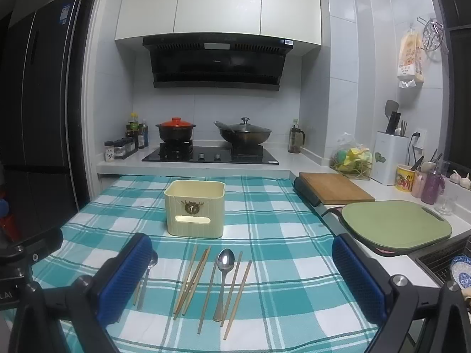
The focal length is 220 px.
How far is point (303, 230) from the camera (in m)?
0.64
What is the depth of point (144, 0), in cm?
92.9
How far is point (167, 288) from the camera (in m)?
0.38
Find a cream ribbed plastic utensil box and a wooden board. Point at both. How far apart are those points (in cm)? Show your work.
Cream ribbed plastic utensil box: pixel (194, 203), depth ≈ 54.8 cm
Wooden board: pixel (334, 189), depth ≈ 77.1 cm
Offset in the image plane ≈ 47.2 cm
Depth offset = 77.1 − 54.8 = 22.3 cm
Straight-line distance = √(offset in the image plane² + depth offset²) = √(47.2² + 22.3²) = 52.2 cm
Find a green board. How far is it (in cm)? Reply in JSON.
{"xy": [397, 227], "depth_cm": 48.9}
